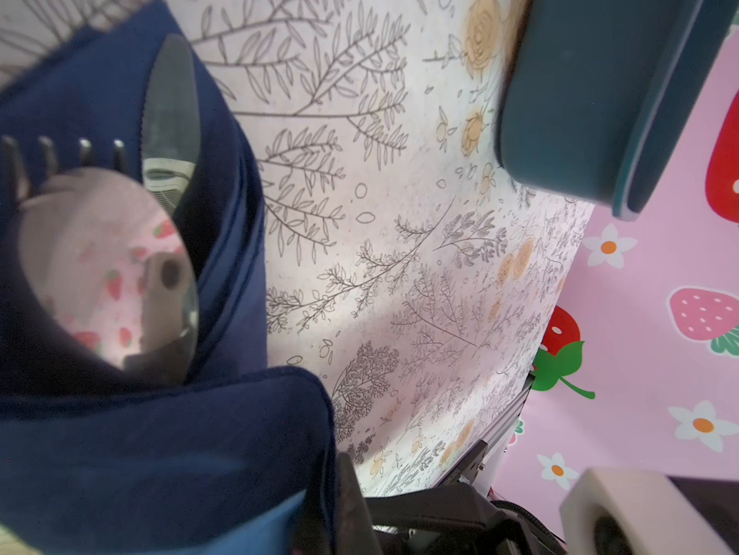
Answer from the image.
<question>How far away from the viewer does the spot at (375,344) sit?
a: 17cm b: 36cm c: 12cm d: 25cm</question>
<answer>a</answer>
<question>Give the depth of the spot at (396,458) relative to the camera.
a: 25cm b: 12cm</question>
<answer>a</answer>
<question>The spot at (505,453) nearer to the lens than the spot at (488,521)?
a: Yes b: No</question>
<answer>b</answer>
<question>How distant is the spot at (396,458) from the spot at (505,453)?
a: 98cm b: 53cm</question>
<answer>b</answer>
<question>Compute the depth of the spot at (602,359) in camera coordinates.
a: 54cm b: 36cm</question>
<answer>a</answer>
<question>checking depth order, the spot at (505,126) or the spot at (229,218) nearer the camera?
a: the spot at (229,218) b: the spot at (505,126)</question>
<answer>a</answer>
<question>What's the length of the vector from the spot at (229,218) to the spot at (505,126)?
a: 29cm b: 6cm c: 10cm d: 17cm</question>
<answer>d</answer>
